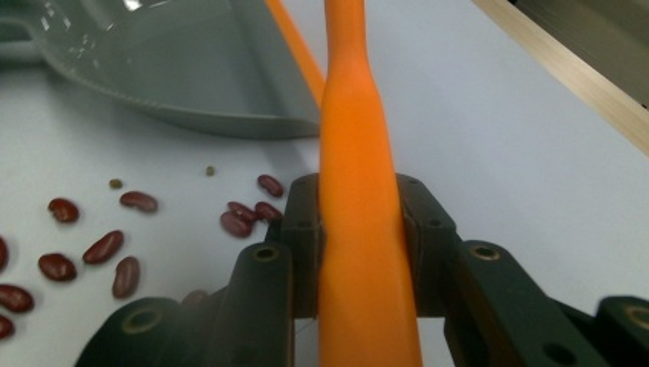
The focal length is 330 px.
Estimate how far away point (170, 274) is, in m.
0.135
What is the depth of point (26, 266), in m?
0.129
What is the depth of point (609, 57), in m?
1.054
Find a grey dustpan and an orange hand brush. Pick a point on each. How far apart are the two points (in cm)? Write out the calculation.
Grey dustpan: at (176, 69), depth ~ 20.7 cm
Orange hand brush: at (355, 115), depth ~ 9.1 cm
Gap across the image ~ 11.3 cm
Depth gap = 20.7 - 9.1 = 11.6 cm
Distance = sqrt(gap across the image**2 + depth gap**2) = sqrt(11.3**2 + 11.6**2) = 16.2 cm
